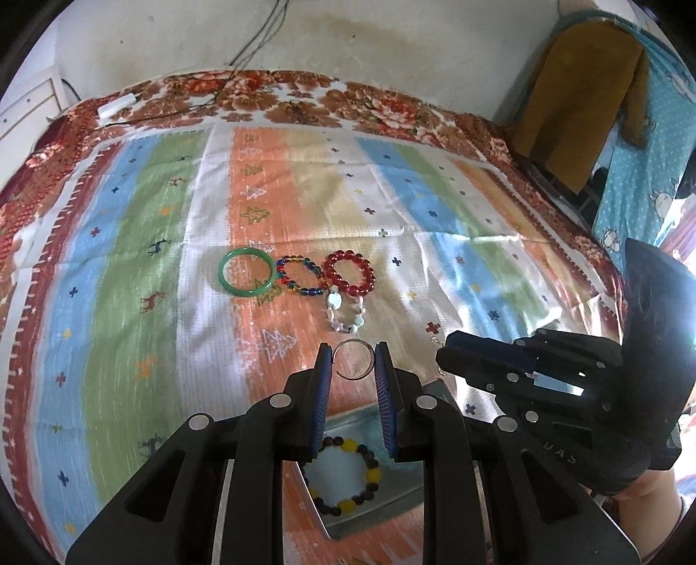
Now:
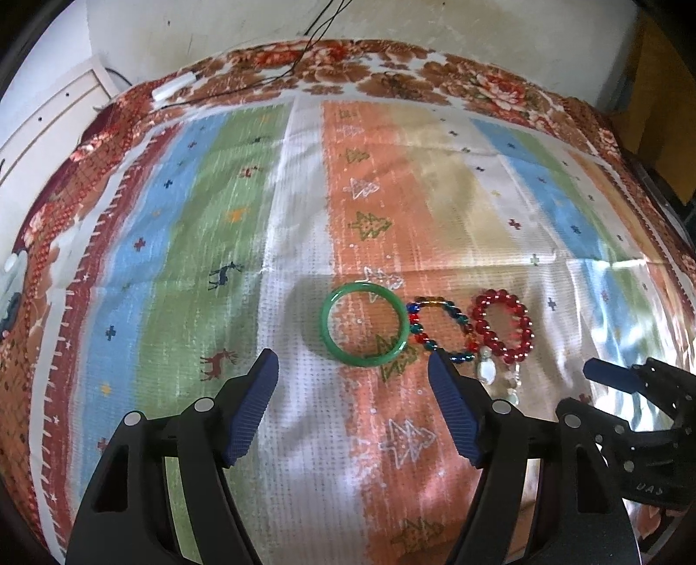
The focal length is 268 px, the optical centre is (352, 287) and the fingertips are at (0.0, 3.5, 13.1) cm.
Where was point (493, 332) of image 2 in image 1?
[339, 275]
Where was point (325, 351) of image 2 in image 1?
[221, 288]
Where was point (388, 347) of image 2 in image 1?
[262, 285]
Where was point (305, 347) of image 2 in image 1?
[209, 286]
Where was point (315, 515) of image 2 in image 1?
[214, 396]
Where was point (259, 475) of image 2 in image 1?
[175, 367]
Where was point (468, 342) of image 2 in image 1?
[320, 283]
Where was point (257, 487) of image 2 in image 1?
[174, 377]
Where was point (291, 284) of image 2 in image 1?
[201, 251]
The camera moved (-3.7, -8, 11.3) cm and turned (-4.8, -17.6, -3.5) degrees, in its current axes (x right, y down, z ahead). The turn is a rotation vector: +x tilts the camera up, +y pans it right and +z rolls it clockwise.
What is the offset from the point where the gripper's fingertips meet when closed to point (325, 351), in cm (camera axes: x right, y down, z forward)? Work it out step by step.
Match in image 1: (221, 288)
Lens distortion: small
With the camera's turn undone = (221, 288) rotated by (4.8, 17.6, 3.5) degrees = (313, 261)
Parallax in y = 261 − 351 = -90 px
Pixels from centre = 261 − 287 = -26 px
Depth = (focal length × move down − pixels from centre × move ahead) ÷ parallax = (268 × (-8) − (-26) × 11.3) ÷ (-90) = (-2144 − (-293.8)) ÷ (-90) = -1850.2 ÷ (-90) = 20.6 cm
Right of the camera ≈ -2.1 cm
Down from the camera ≈ 5.1 cm
From the fingertips = (right, down, depth) − fingertips = (-2.1, 5.1, 20.6) − (0.0, 3.5, 13.1) = (-2.1, 1.6, 7.5) cm
Is that point where the fingertips would close? no
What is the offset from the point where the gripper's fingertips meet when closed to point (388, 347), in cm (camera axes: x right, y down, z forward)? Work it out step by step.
Match in image 1: (262, 285)
Lens distortion: small
With the camera's turn undone = (262, 285) rotated by (4.8, 17.6, 3.5) degrees = (348, 260)
Parallax in y = 260 − 347 = -87 px
Pixels from centre = 260 − 287 = -27 px
Depth = (focal length × move down − pixels from centre × move ahead) ÷ parallax = (268 × (-8) − (-27) × 11.3) ÷ (-87) = (-2144 − (-305.1)) ÷ (-87) = -1838.9 ÷ (-87) = 21.1 cm
Right of the camera = (x − centre x) × depth ÷ focal length = (388 − 352) × 21.1 ÷ 268 = 2.8 cm
Down from the camera = (y − centre y) × depth ÷ focal length = (347 − 287) × 21.1 ÷ 268 = 4.7 cm
From the fingertips = (right, down, depth) − fingertips = (2.8, 4.7, 21.1) − (0.0, 3.5, 13.1) = (2.8, 1.2, 8.0) cm
Is that point where the fingertips would close? no
